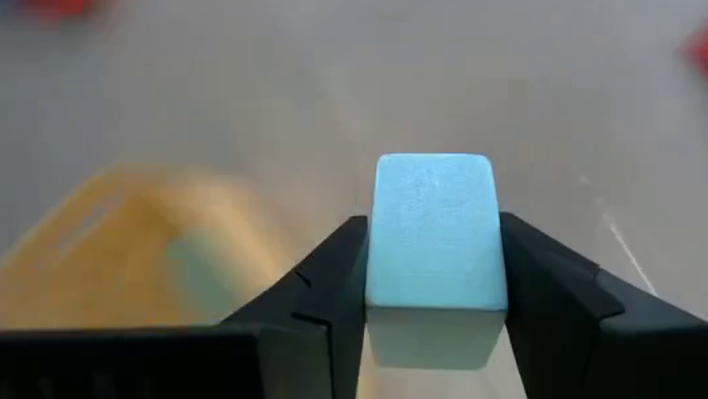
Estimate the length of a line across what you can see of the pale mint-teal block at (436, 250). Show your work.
True size: about 5.6 cm
Edge pixels: (436, 154), (436, 368)
Size in pixels = 368 - 154 = 214 px
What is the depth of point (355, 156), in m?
0.211
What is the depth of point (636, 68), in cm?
19.0
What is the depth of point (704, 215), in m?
0.186
